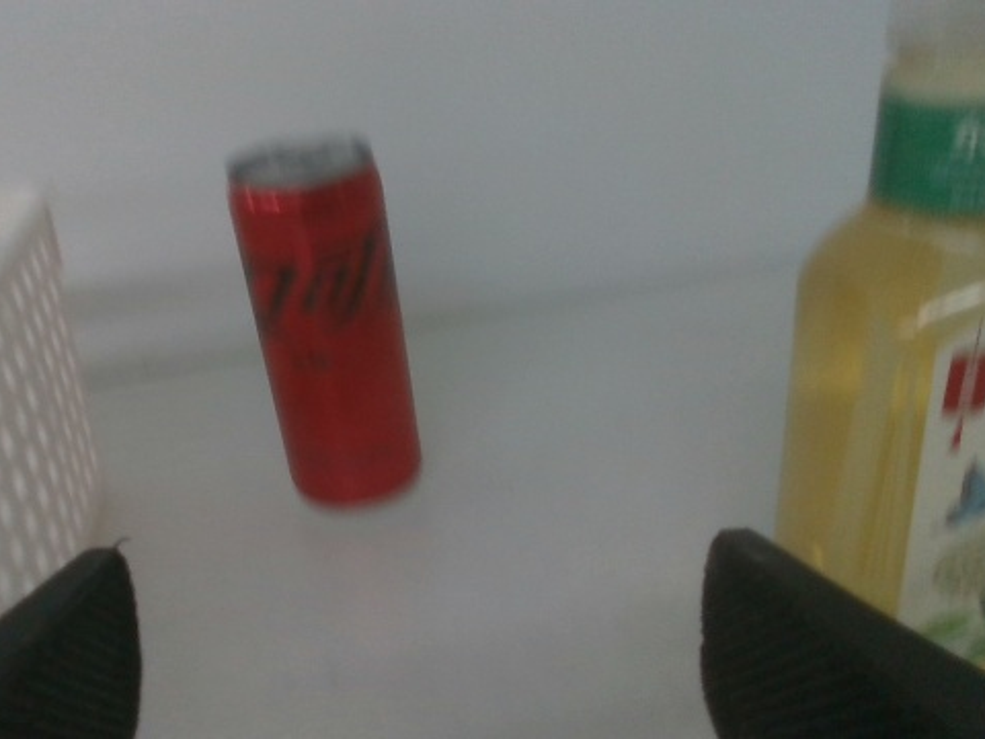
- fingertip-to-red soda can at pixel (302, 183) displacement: 32 mm to the left; 19 mm up; 214 mm forward.
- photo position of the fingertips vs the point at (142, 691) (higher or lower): Higher.
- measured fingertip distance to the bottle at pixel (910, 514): 165 mm.
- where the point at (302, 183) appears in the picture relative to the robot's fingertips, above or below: Above.
